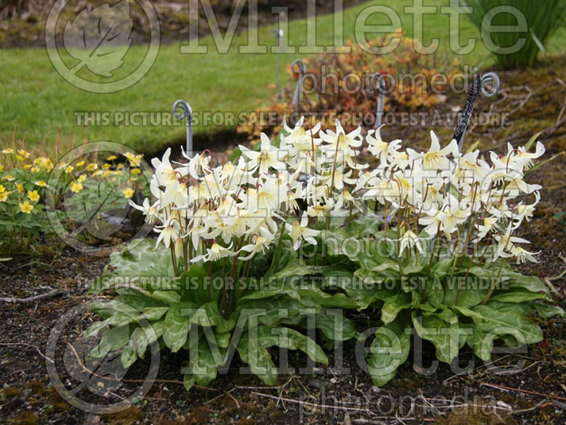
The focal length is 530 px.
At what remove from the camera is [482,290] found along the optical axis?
2.44 m

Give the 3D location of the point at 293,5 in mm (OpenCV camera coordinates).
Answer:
(213, -4098, 10538)

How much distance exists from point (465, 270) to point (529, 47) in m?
4.53

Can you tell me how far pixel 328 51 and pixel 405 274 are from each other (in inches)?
222

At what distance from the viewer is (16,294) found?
2.73 m

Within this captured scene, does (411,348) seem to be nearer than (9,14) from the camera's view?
Yes

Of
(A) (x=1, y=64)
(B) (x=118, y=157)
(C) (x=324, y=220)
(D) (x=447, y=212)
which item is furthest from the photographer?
(A) (x=1, y=64)

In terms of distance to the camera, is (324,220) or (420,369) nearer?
(420,369)

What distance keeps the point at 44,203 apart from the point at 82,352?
1.51 meters

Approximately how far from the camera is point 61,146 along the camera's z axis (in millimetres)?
4331

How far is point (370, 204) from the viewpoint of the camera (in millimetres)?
2937

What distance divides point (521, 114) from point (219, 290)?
4028mm

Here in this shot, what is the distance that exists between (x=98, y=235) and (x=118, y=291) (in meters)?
1.14

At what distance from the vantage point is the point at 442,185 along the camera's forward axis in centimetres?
225

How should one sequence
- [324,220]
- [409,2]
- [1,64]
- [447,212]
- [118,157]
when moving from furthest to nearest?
[409,2] → [1,64] → [118,157] → [324,220] → [447,212]

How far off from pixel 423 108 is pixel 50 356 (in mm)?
4518

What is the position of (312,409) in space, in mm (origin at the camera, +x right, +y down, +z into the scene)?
(116, 768, 2077)

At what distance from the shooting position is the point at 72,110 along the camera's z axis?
5.79 meters

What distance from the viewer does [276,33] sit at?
19.0 ft

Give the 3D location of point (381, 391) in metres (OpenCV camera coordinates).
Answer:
(0.40, 0.73, 2.17)

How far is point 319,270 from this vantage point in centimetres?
248

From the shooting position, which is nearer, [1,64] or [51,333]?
[51,333]

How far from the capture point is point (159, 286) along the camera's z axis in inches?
93.6
